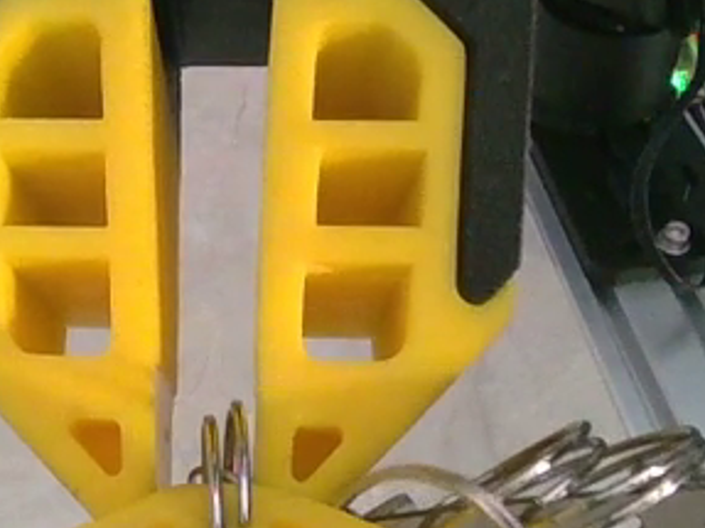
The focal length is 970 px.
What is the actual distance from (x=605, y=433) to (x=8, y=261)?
0.300m

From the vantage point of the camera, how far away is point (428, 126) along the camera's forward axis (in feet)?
0.315

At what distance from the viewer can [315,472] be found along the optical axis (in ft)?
0.325

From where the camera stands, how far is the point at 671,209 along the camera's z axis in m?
0.409

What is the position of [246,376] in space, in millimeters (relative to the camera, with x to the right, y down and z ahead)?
(-41, 43, 373)

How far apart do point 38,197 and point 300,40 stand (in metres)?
0.032

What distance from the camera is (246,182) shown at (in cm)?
43.9

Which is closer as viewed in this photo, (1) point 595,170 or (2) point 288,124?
(2) point 288,124

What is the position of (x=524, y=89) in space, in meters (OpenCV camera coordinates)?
(0.017, -0.017, 0.097)

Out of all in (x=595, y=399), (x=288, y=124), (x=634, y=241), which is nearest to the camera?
(x=288, y=124)

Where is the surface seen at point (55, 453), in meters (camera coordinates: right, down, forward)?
(-0.030, 0.019, 0.096)

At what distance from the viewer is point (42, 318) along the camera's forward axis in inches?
3.97

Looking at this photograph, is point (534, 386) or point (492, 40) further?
point (534, 386)

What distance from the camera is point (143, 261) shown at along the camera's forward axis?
0.308 feet

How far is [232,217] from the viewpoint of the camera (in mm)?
425

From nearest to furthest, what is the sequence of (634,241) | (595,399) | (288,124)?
1. (288,124)
2. (595,399)
3. (634,241)

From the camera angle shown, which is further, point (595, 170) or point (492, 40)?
point (595, 170)

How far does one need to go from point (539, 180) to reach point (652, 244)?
6.8 centimetres

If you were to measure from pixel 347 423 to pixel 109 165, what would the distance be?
0.035 m

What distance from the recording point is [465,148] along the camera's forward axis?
0.097 metres

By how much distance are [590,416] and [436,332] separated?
0.282 meters

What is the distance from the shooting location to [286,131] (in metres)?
0.094

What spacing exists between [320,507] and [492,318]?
2.6cm
